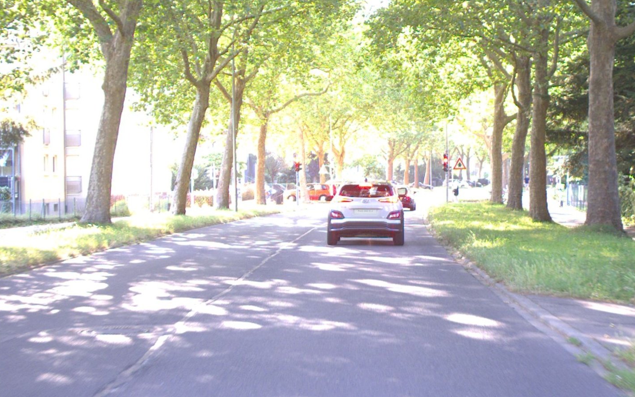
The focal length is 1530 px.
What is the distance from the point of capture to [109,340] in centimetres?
1534

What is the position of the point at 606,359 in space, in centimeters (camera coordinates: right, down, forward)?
(256, 142, 1347)

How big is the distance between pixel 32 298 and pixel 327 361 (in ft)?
28.0

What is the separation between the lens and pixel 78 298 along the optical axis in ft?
68.5

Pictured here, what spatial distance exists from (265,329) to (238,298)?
4.58m

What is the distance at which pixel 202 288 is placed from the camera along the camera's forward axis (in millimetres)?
23291

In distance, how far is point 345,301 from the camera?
67.2 ft

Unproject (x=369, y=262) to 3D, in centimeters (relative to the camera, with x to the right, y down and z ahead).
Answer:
(106, 129, 3106)

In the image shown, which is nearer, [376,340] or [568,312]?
[376,340]

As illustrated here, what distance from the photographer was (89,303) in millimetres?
19972

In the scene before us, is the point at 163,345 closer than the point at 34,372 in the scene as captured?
No

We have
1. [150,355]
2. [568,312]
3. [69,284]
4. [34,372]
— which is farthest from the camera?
[69,284]

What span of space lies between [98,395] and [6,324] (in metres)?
6.23

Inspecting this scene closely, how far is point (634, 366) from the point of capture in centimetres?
1259

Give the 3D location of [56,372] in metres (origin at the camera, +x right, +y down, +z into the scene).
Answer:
(-2.19, 1.45, 12.89)

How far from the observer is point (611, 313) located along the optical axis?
19.2 metres

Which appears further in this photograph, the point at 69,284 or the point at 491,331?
the point at 69,284

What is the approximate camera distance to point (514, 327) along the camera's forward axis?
55.2ft

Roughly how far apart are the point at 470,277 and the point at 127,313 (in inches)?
366

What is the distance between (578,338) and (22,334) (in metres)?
5.76

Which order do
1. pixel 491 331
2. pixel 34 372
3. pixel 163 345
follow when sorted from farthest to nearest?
pixel 491 331 → pixel 163 345 → pixel 34 372

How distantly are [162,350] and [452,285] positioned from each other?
34.6 ft

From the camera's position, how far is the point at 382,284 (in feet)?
79.8
